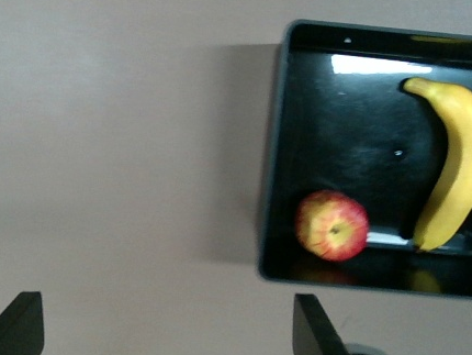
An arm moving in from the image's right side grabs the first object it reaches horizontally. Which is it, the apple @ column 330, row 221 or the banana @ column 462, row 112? The banana
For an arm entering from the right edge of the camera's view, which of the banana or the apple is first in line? The banana
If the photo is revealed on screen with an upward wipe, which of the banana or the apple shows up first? The apple
